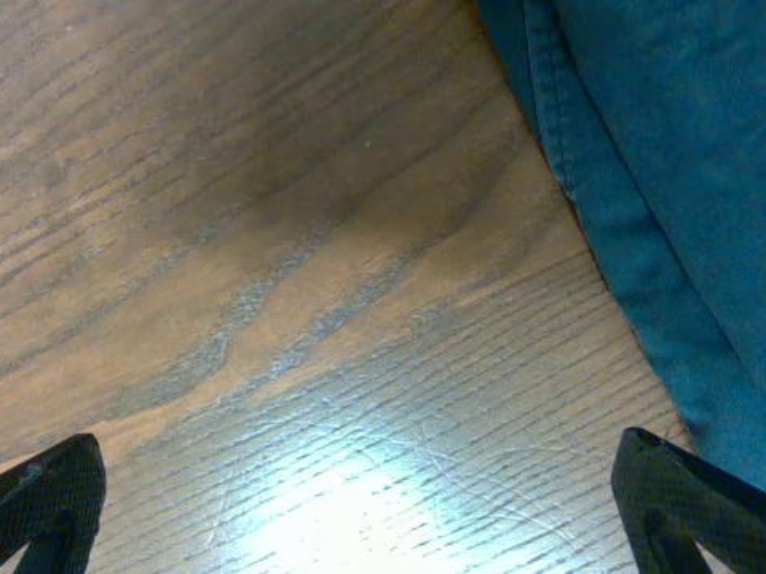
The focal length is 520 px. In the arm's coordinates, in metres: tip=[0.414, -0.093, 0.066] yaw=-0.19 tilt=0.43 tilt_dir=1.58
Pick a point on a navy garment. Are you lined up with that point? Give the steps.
Navy garment: at (694, 101)
Going straight down, the gripper lands at: (375, 389)
Offset right in the picture ≈ 0.095 m
Offset up in the picture ≈ 0.090 m
Picture right, in the arm's axes = (cos(yaw), sin(yaw)) = (cos(-0.19), sin(-0.19)) = (0.982, -0.189)
Picture up, in the arm's axes = (-sin(yaw), cos(yaw)) = (0.189, 0.982)
Move = offset right × picture right + offset up × picture up = 0.095 × (0.982, -0.189) + 0.090 × (0.189, 0.982) = (0.110, 0.070) m
Goal = tip + move = (0.414, -0.093) + (0.110, 0.070) = (0.524, -0.023) m
Distance to move = √(0.110² + 0.070²) = 0.130 m
Lined up (within 0.02 m)? 0.130 ≥ 0.02, so no
